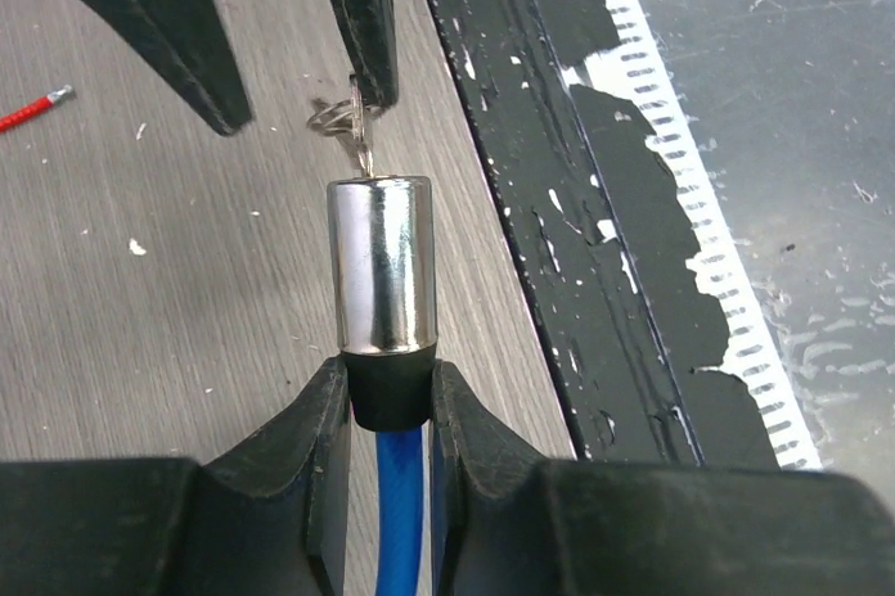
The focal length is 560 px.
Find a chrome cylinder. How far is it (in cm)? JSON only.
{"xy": [379, 207], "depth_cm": 11.9}
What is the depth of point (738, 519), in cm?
3.2
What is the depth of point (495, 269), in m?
0.305
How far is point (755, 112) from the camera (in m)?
0.337
